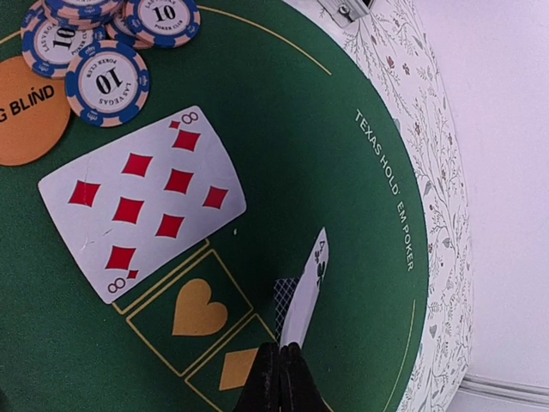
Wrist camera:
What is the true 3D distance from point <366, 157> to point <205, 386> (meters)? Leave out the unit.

0.196

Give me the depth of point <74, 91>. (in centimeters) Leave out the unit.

9.4

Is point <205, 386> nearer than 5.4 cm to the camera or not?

Nope

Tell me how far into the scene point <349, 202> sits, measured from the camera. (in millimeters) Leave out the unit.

207

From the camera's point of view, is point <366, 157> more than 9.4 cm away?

Yep

